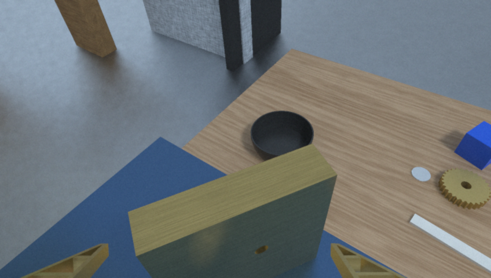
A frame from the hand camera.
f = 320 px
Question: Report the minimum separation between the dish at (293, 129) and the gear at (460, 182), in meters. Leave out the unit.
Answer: 0.16

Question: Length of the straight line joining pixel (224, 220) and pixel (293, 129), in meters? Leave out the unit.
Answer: 0.27

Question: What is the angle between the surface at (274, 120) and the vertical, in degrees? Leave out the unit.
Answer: 14

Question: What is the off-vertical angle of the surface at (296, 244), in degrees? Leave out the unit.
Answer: 0

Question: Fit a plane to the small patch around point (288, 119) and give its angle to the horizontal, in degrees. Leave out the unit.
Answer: 78

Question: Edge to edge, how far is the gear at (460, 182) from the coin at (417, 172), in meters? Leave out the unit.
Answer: 0.01

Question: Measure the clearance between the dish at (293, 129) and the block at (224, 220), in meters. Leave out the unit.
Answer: 0.09

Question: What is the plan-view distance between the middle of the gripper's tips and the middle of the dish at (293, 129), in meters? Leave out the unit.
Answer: 0.24

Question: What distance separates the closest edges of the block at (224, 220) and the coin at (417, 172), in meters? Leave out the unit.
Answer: 0.16

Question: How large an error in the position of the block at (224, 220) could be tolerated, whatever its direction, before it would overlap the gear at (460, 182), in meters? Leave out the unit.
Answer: 0.17

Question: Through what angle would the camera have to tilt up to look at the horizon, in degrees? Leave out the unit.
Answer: 47

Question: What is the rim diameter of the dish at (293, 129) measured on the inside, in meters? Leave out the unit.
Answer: 0.08

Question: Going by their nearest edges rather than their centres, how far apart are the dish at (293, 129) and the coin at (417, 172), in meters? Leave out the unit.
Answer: 0.13

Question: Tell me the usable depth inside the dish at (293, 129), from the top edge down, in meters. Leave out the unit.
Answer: 0.03

